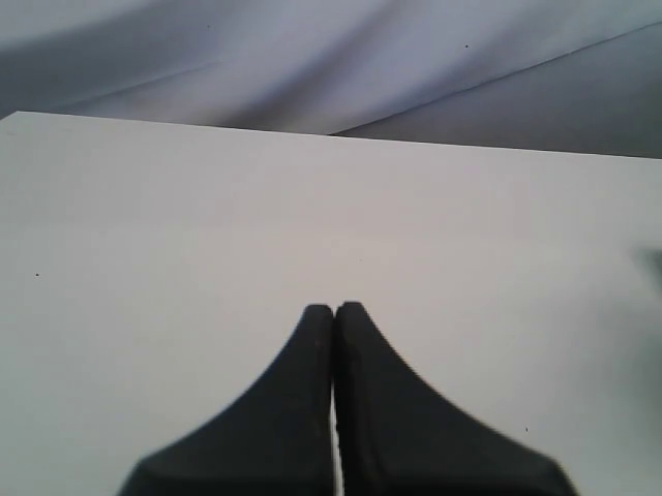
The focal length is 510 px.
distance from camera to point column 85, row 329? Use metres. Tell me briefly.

Around 0.371 m.

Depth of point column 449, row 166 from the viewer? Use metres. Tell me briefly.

Looks like 0.625 m.

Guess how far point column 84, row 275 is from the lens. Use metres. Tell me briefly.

I'd say 0.420 m.

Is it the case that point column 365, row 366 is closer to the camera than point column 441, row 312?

Yes

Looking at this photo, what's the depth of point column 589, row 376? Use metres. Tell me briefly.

That's 0.355 m.

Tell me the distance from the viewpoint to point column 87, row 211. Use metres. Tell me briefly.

It's about 0.501 m away.

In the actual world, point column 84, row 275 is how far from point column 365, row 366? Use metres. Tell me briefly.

I get 0.393 m.

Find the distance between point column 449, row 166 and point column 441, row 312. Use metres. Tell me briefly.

About 0.270 m apart.

